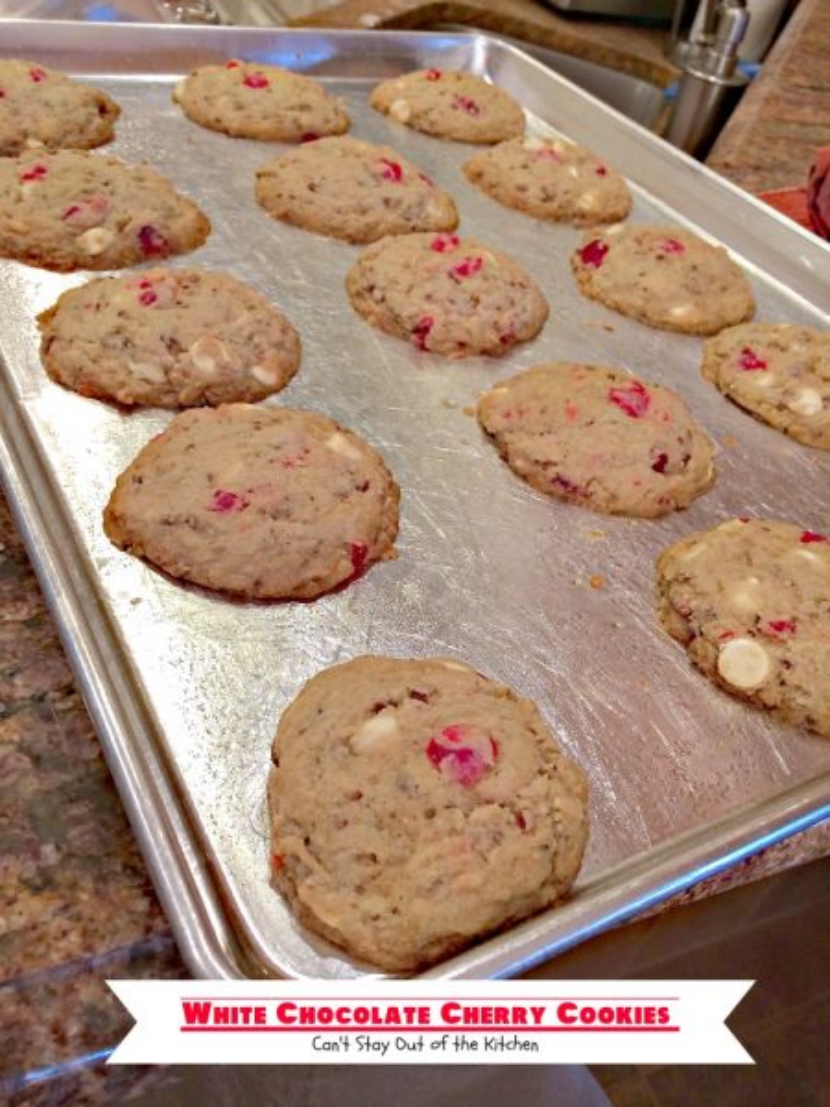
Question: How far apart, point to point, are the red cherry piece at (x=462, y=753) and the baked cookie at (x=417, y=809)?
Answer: 19 mm.

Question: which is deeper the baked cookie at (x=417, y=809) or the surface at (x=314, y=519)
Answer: The surface at (x=314, y=519).

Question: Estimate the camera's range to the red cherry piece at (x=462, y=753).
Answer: 368 mm.

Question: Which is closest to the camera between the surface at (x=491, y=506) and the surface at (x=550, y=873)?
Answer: The surface at (x=550, y=873).

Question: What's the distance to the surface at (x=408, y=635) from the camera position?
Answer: 413 mm.

